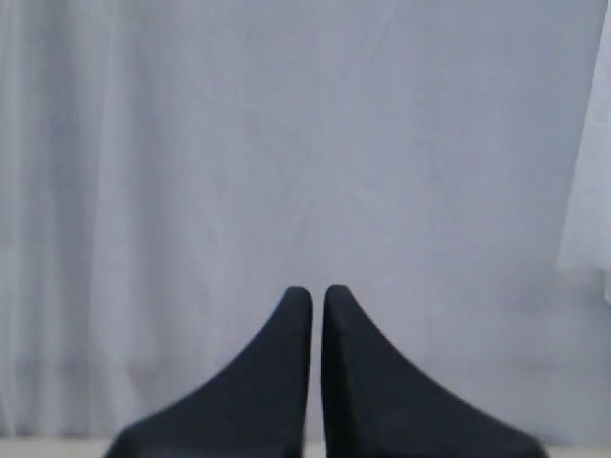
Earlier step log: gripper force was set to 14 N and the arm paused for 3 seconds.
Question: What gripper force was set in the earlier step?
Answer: 14 N

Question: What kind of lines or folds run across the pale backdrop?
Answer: soft vertical folds

Question: Which one's further back, the spot at (582, 282) or the spot at (248, 381)?
Answer: the spot at (582, 282)

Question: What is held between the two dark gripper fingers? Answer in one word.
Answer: nothing

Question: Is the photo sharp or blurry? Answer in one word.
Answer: blurry

